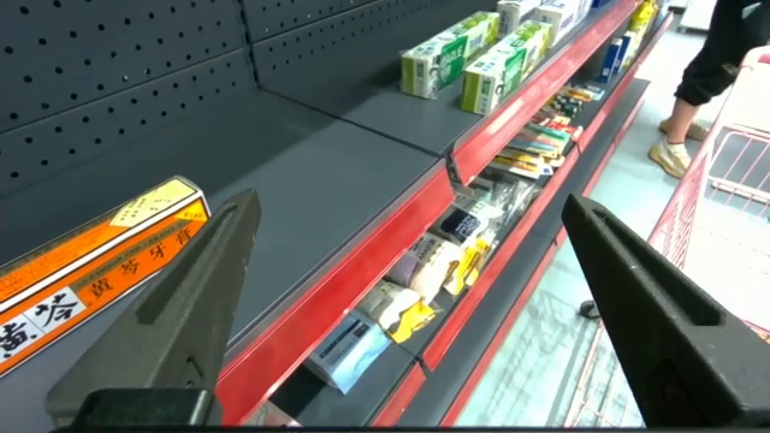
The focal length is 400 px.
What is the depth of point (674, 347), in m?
0.083
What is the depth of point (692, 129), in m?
2.121
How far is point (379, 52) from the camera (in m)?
0.646
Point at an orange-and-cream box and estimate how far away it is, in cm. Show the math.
Location: (89, 271)
Endpoints: (68, 234), (113, 302)
Span in the image = √((113 - 68)² + (302 - 234)²) = 82 px
True span ≈ 5.6 cm
Distance from the camera = focal length · true span / span in the image = 400 · 5.6 / 82 = 27.3 cm
